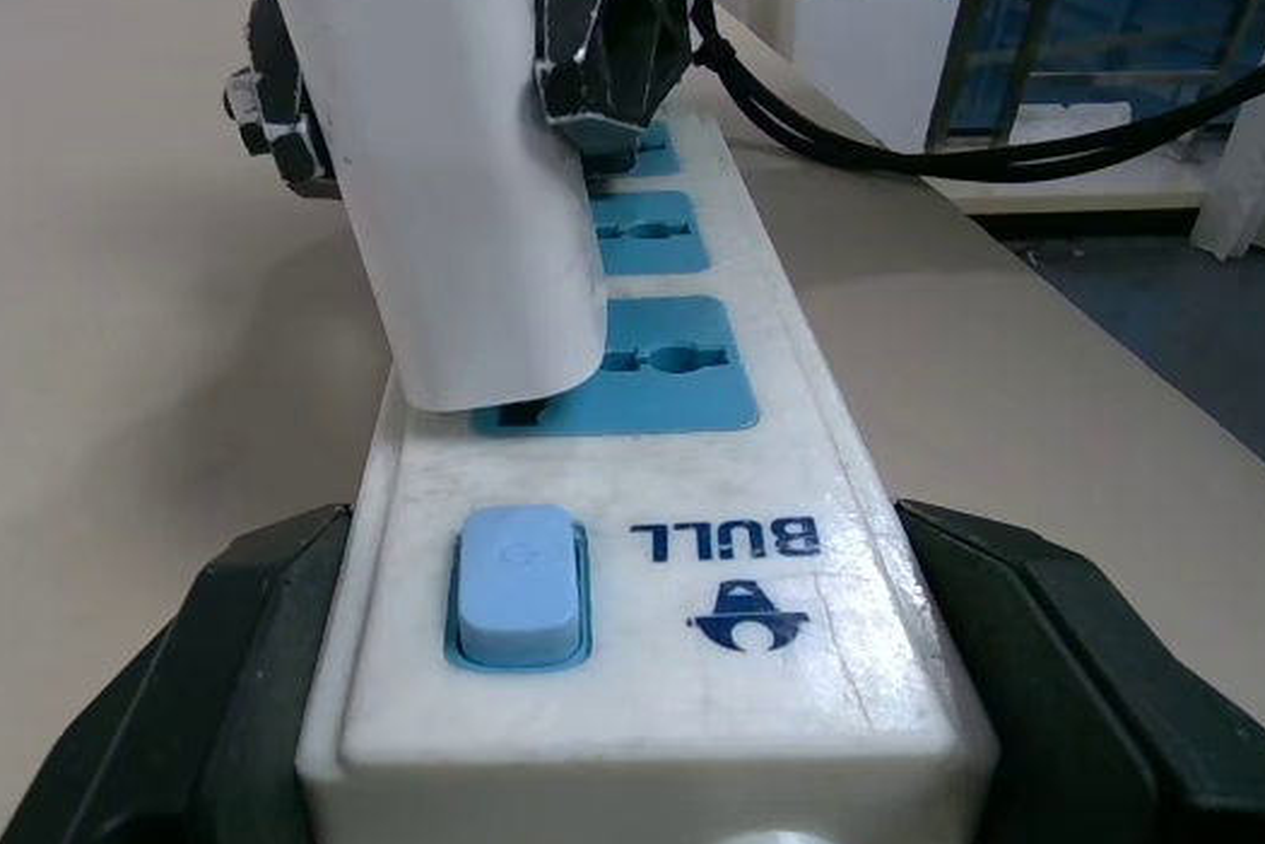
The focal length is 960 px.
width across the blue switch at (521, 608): 1.1 cm
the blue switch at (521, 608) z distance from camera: 8.3 cm
